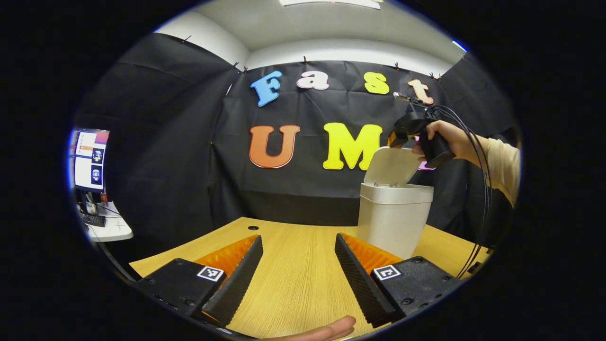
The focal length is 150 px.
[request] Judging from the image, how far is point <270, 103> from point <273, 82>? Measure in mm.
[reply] 209
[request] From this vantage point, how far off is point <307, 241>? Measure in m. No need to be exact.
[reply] 0.53
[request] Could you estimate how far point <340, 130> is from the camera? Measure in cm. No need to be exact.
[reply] 80
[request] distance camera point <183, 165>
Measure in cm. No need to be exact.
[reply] 64
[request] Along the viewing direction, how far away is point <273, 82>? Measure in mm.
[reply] 841
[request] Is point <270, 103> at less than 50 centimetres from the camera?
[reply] No
